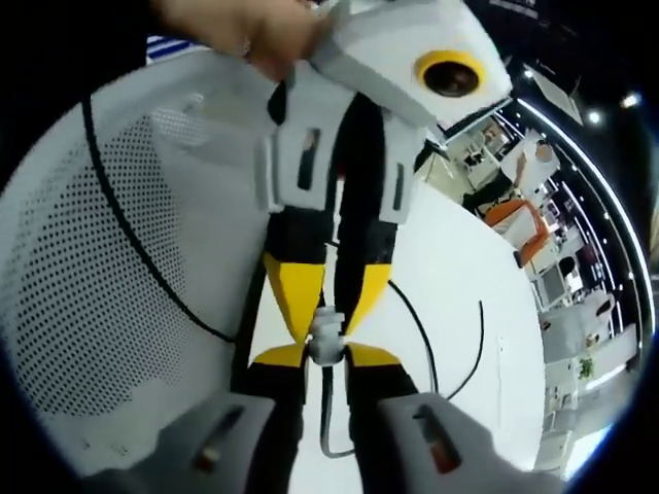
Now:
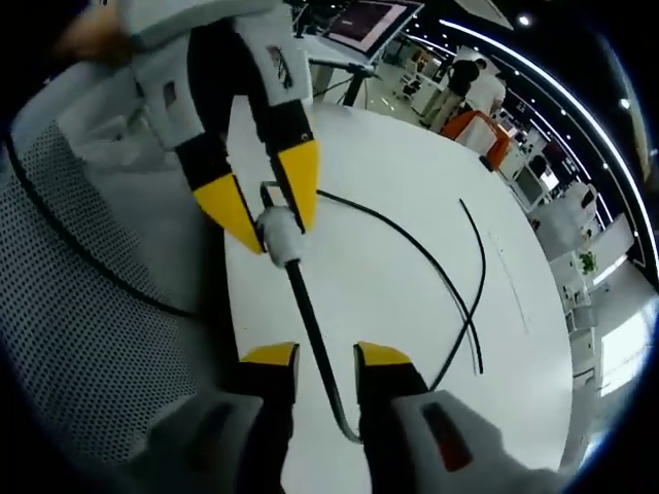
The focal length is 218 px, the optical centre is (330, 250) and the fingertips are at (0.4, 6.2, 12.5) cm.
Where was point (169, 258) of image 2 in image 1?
[212, 277]
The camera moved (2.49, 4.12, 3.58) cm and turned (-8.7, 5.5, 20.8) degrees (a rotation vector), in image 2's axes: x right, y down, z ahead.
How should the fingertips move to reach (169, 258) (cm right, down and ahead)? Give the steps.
In image 1: (212, 277)
Lens distortion: too large to triangulate
Depth ≈ 18.3 cm
Right of the camera ≈ -16.8 cm
Down from the camera ≈ 0.9 cm
Offset = (right, down, depth) − fingertips = (-16.8, 0.9, 18.3) − (0.4, 6.2, 12.5) = (-17.2, -5.3, 5.8) cm
If I closed now, would that point be between the fingertips? no
